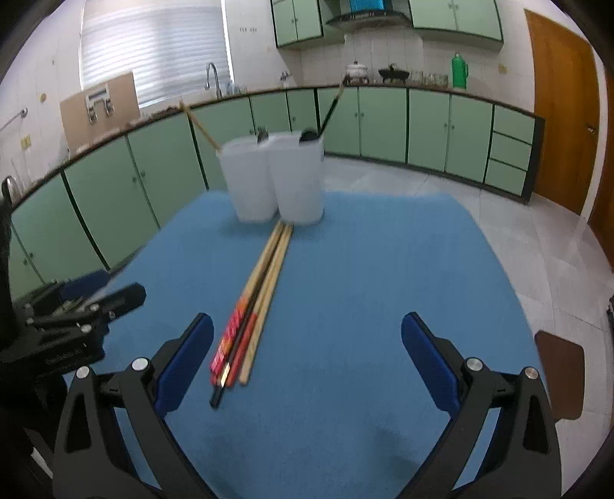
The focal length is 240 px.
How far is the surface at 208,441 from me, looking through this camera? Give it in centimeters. Around 12.5 centimeters.
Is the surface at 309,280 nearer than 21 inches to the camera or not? Yes.
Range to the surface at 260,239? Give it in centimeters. The camera is 33.1 centimeters from the surface at 260,239.
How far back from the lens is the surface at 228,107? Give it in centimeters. Around 135.5 centimeters.
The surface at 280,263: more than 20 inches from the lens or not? No.
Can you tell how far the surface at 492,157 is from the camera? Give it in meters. 1.332 meters, roughly.
